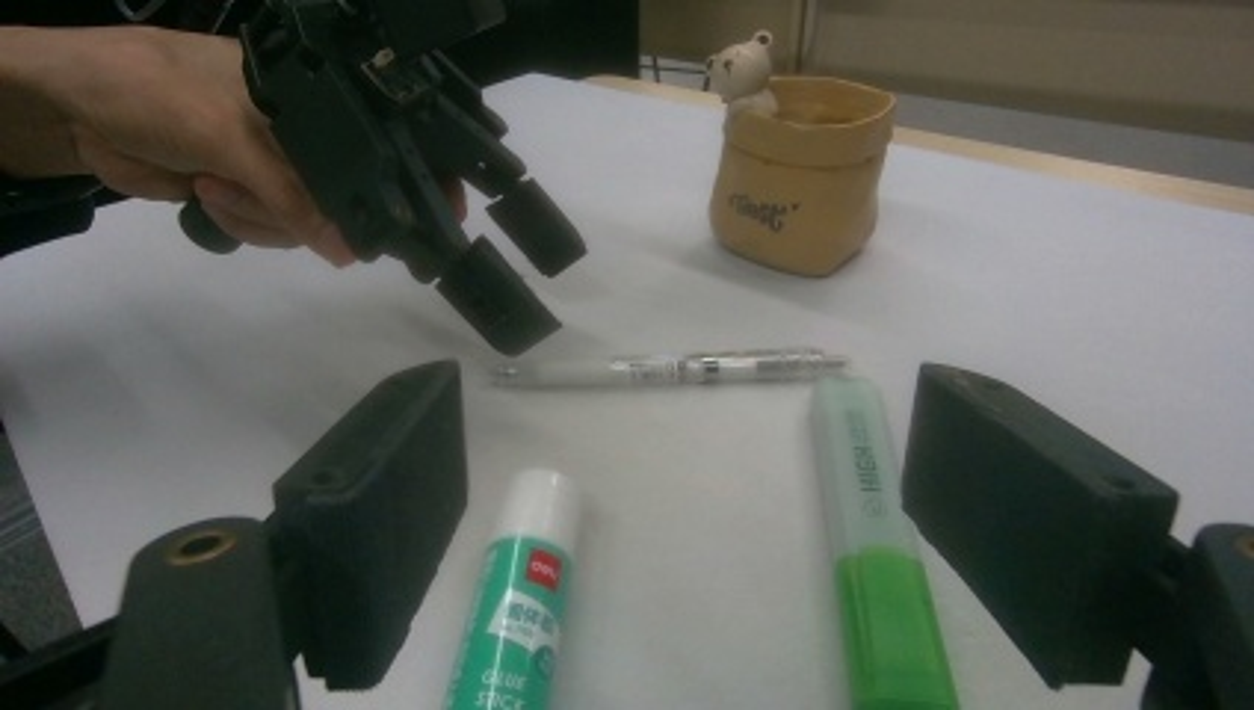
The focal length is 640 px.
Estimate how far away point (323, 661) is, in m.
0.067
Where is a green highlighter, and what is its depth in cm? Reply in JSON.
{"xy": [894, 646], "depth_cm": 15.8}
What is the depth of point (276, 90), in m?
0.184
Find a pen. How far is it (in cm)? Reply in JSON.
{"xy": [791, 362], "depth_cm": 26.6}
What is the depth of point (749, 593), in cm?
18.9
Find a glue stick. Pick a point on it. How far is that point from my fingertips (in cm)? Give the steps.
Where the fingertips would meet: pixel (676, 404), depth ≈ 11.2 cm
Glue stick: pixel (507, 658), depth ≈ 15.2 cm
Forward = object depth − fingertip depth = 15.2 − 11.2 = 4.0 cm
Right of the fingertips ≈ -3.7 cm
Down from the fingertips ≈ 6.3 cm
Straight-line distance = √(forward² + right² + down²) = √(4.0² + (-3.7)² + 6.3²) = 8.3 cm
